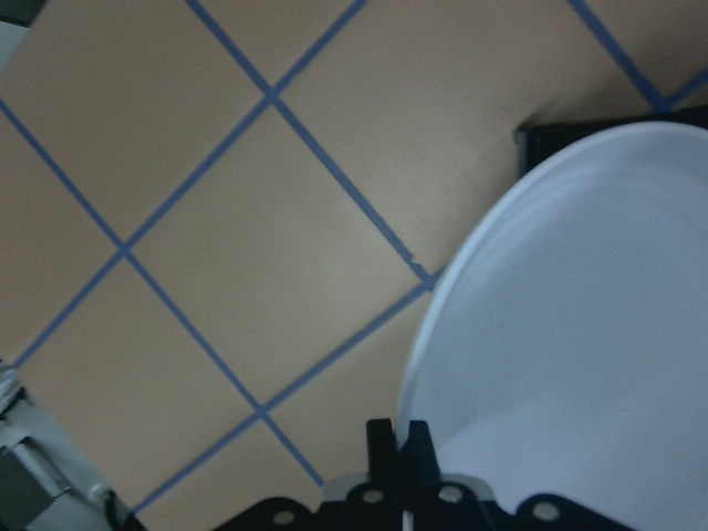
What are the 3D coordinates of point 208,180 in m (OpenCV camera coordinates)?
(-0.147, -0.082, 0.501)

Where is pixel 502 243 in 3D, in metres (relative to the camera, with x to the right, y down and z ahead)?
(0.055, -0.008, 0.197)

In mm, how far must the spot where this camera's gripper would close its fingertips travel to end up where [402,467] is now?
27

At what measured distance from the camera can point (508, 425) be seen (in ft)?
0.715

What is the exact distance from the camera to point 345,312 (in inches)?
20.02

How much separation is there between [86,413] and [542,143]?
22.62 inches

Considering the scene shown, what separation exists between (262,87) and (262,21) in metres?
0.057

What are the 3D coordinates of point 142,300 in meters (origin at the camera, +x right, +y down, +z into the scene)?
(-0.233, 0.038, 0.549)

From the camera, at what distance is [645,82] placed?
16.11 inches

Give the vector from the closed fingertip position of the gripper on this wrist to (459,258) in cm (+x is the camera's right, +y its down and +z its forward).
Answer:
(2.4, -6.1, 2.0)

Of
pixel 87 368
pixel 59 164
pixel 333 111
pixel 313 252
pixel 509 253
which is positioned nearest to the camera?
pixel 509 253

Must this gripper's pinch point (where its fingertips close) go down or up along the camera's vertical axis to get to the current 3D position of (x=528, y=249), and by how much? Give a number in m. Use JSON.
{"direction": "up", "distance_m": 0.064}

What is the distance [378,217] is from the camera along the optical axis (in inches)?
18.77

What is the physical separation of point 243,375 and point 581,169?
1.423 ft

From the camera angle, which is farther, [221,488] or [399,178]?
[221,488]

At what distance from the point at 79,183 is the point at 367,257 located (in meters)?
0.312

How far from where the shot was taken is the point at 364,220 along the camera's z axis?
0.481 m

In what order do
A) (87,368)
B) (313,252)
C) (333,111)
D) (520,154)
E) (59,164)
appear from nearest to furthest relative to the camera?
(520,154) → (333,111) → (313,252) → (59,164) → (87,368)

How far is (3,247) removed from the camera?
56.9 cm

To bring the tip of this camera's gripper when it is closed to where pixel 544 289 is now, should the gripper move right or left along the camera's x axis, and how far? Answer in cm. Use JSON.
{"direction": "right", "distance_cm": 6.4}

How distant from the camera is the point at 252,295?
1.711 ft

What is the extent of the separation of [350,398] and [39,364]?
14.68 inches

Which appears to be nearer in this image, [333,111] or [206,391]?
[333,111]

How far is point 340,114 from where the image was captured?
1.521 ft

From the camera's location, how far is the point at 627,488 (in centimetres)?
21.5

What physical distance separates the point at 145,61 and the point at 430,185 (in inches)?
11.68

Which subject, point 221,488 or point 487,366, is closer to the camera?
point 487,366
